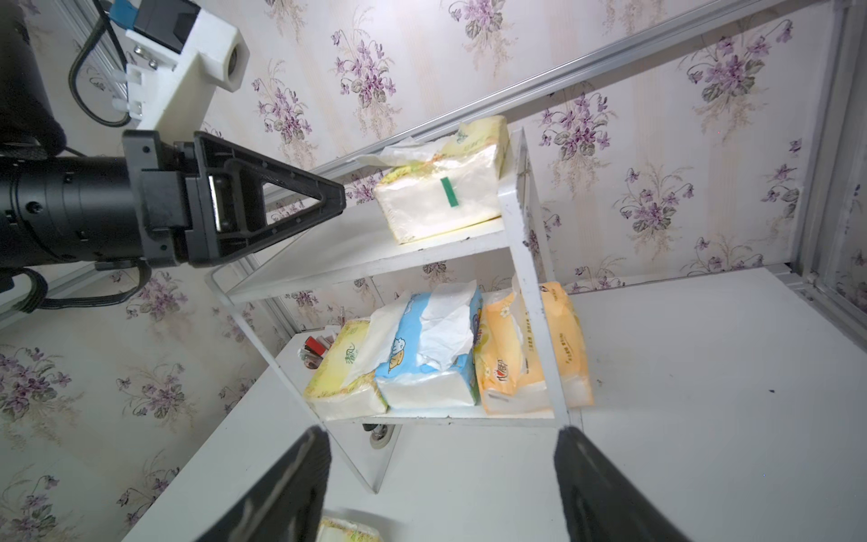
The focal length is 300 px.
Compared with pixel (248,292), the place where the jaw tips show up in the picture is lower.
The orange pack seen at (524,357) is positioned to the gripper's right.
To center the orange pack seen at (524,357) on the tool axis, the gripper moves 78 mm to the right and 101 mm down.
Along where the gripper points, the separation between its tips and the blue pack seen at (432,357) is 170 mm.
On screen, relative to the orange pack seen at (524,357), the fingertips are lower.
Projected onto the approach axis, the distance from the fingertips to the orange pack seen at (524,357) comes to 150 mm.
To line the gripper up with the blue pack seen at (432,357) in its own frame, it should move 6 mm to the left and 120 mm down.
